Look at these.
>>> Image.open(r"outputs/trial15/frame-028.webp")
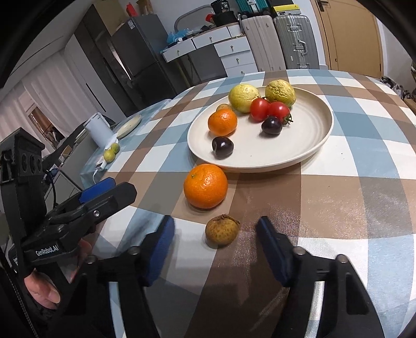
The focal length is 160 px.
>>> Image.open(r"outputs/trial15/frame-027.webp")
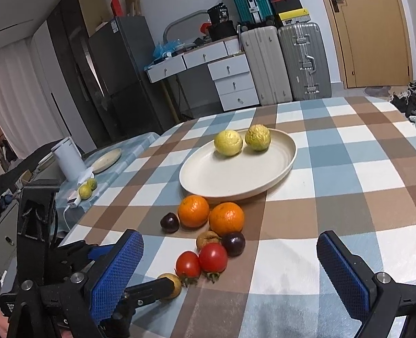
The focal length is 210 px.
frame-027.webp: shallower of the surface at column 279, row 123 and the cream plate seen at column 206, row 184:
the cream plate seen at column 206, row 184
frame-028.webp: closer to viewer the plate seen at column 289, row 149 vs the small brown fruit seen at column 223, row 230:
the small brown fruit
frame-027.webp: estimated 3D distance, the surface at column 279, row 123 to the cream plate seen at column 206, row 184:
24.1 cm
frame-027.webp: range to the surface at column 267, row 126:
46.5 cm
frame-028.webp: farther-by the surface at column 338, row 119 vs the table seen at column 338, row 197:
5.5 cm
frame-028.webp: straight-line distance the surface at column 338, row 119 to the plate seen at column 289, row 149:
11.1 cm
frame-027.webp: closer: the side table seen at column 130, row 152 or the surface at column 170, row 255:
the surface at column 170, row 255
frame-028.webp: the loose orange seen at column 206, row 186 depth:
13.5 cm
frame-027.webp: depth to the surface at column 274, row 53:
146.8 cm
